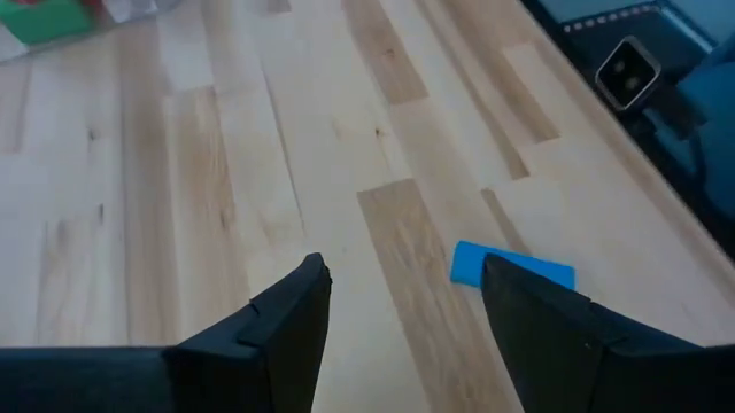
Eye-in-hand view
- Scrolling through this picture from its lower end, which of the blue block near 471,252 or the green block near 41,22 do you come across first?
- The blue block.
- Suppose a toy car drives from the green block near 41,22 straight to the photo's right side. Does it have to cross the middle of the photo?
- Yes.
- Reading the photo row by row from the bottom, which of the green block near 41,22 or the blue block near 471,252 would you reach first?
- The blue block.
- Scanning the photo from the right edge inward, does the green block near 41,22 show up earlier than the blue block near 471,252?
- No.
